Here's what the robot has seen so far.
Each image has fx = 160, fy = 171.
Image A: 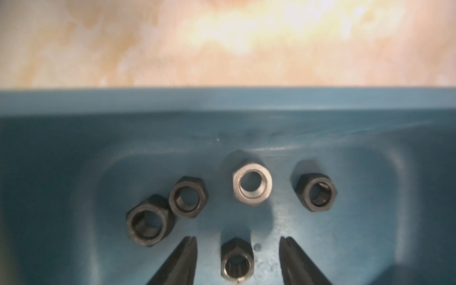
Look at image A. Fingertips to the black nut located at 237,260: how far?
18 mm
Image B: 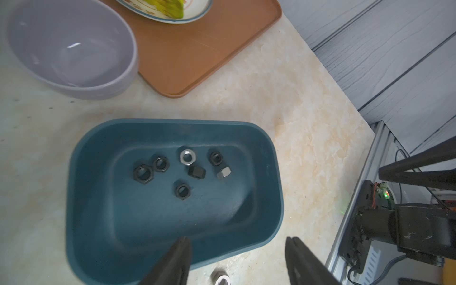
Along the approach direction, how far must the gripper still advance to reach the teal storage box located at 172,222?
98 mm
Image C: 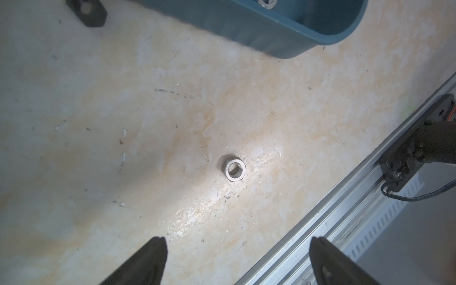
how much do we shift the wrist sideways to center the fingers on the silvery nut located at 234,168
right by 2 mm
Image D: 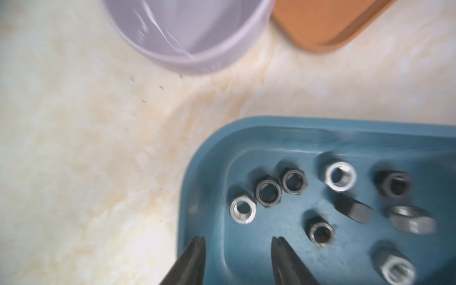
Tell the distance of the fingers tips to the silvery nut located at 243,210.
54 mm
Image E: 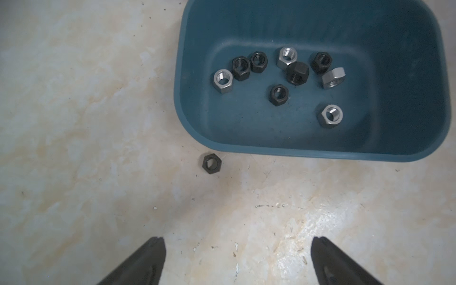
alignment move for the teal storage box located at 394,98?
right by 183 mm, up by 55 mm
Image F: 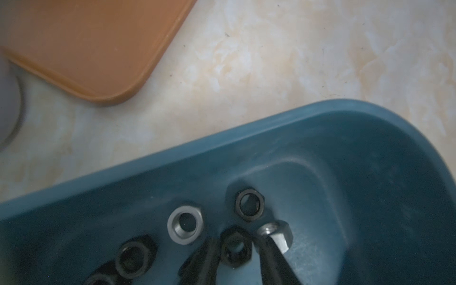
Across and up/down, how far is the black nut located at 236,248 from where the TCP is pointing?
right by 2 mm, down by 14 mm
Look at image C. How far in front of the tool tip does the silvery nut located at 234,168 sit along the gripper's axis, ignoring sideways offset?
88 mm
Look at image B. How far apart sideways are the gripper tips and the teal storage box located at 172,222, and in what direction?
left by 87 mm
